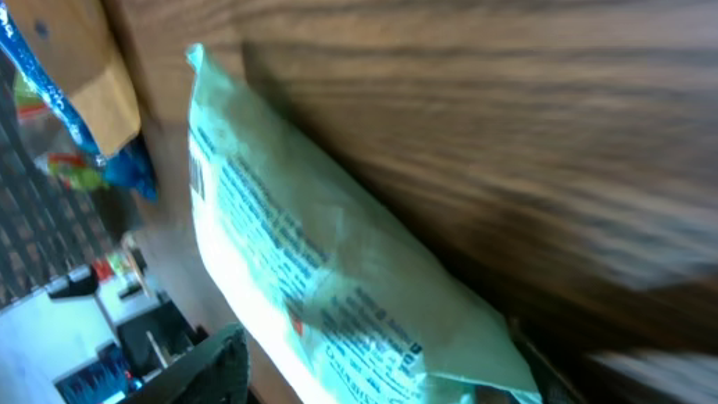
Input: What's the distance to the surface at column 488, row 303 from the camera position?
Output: 9.9 centimetres.
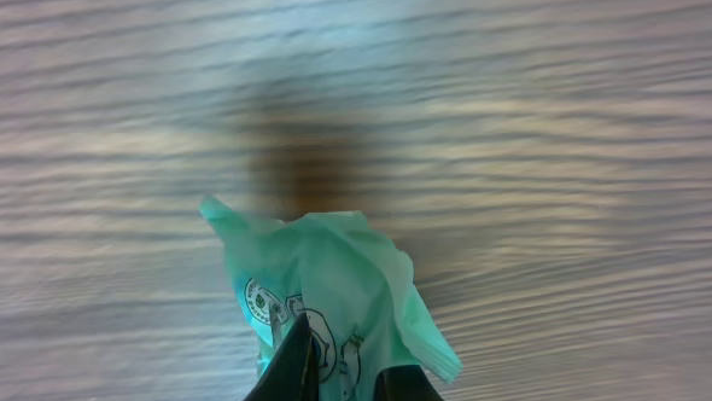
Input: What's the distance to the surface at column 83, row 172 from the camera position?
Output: 14.8 centimetres.
